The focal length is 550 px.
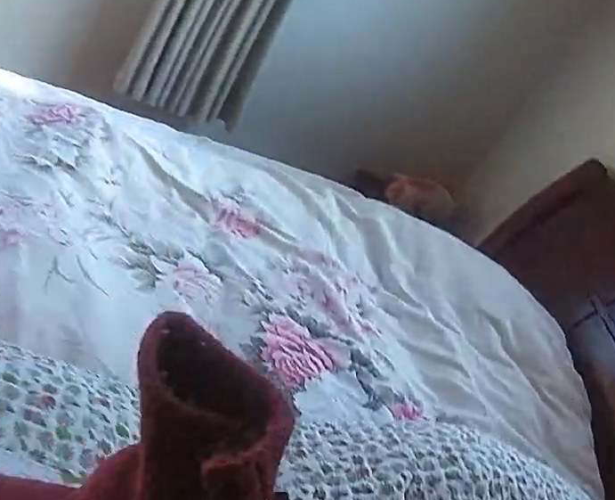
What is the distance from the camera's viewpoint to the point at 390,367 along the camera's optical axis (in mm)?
854

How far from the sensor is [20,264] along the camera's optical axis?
662 mm

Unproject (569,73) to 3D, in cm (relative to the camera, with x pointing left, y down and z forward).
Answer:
(-97.0, -69.4, 180.2)

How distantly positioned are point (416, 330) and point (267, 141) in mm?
1105

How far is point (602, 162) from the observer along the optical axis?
1.541 metres

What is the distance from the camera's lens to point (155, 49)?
1549mm

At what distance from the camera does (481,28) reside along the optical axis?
69.38 inches

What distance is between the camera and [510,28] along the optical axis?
1.771 meters

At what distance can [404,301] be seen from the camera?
40.70 inches

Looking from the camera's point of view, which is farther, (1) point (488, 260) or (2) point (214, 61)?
(2) point (214, 61)

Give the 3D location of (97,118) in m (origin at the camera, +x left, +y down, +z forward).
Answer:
(0.403, -0.274, 1.010)

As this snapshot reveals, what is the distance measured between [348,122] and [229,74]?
0.475 m

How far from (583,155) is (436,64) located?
0.583 meters

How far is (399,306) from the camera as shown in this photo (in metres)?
1.020

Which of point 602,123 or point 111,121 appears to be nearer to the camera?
point 111,121

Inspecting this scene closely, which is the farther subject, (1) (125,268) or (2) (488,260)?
(2) (488,260)

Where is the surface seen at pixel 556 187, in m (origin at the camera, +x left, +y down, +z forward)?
(-0.767, -0.222, 1.567)

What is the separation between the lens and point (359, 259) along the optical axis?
3.564ft

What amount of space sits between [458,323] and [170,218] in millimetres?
575

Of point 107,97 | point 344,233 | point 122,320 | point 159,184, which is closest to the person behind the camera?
point 122,320

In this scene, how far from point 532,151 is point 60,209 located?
1.628m

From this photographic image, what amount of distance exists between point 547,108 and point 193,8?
126.3cm

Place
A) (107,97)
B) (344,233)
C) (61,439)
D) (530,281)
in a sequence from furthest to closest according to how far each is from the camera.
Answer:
(107,97) → (530,281) → (344,233) → (61,439)
